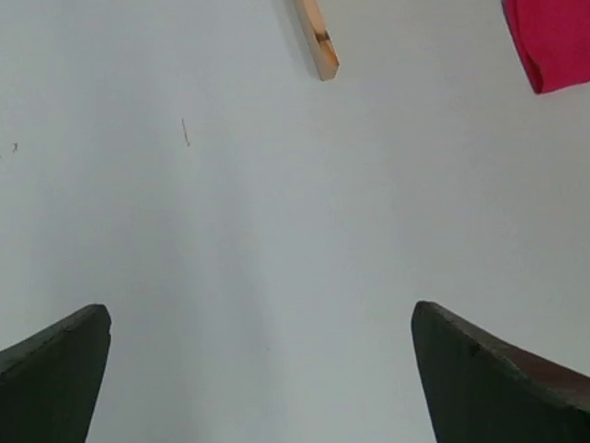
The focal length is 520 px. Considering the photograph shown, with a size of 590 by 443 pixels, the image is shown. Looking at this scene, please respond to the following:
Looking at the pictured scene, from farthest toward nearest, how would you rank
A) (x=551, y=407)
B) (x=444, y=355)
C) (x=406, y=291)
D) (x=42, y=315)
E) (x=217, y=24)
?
1. (x=217, y=24)
2. (x=406, y=291)
3. (x=42, y=315)
4. (x=444, y=355)
5. (x=551, y=407)

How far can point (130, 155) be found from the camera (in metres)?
0.427

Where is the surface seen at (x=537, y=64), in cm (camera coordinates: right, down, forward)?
(21.8, -14.1, 49.1)

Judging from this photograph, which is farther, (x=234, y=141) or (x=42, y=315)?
(x=234, y=141)

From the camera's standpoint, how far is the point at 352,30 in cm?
48.2

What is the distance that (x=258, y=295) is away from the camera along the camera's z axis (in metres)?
0.414

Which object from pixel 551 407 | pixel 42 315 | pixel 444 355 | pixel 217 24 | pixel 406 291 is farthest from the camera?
pixel 217 24

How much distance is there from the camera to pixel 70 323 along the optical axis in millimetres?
120

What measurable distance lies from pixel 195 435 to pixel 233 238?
6.10 inches

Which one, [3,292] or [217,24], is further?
[217,24]

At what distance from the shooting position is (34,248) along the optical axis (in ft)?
1.309

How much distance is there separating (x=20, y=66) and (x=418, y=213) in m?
0.357

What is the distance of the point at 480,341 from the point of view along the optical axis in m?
0.109

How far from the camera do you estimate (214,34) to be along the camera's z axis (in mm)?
463

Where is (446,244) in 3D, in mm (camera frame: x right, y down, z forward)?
(126, 20, 444)

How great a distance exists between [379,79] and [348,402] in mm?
277

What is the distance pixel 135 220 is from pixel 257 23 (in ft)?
0.675

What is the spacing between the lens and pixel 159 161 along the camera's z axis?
429 mm

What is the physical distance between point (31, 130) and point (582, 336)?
48.7 centimetres

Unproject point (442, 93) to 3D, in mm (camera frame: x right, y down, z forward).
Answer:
(130, -113, 478)

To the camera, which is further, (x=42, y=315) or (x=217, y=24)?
(x=217, y=24)

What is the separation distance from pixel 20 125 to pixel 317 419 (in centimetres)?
33.7

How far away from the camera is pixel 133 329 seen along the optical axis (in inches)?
15.53
